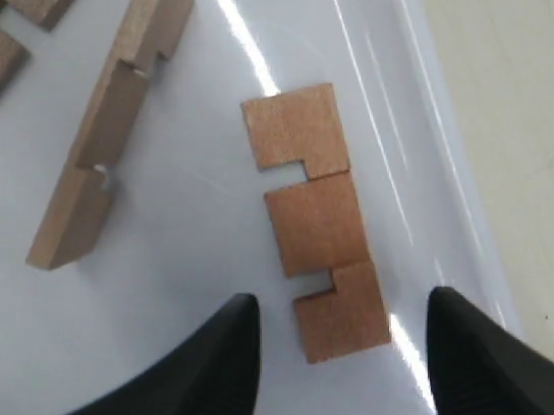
Tell me if the flat stick would slide into a 0.013 m opening without touching the sides. (yes/no) No.
So how far away from us is the flat stick in this picture? No need to be exact. 0.14 m.
